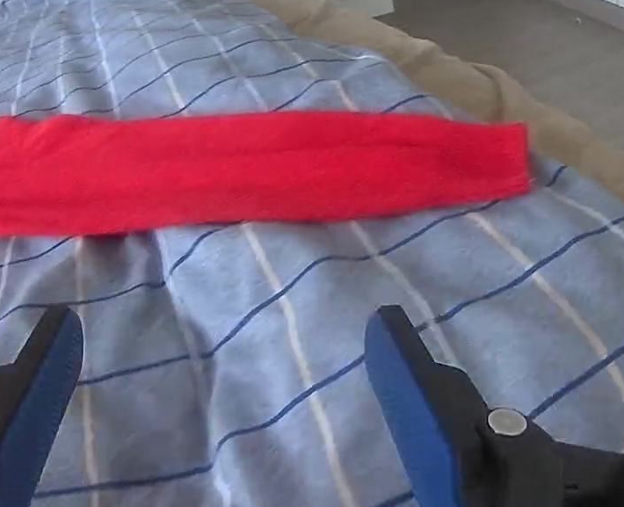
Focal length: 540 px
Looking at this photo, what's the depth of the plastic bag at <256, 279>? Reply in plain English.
I can't see the plastic bag here.
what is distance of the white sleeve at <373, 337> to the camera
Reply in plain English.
This image doesn't seem to have a white sleeve in it.
Compute the norm of the vector from the sleeve at <302, 170> to the spot at pixel <125, 40>. Reply in plain English.
Straight line: 306 mm.
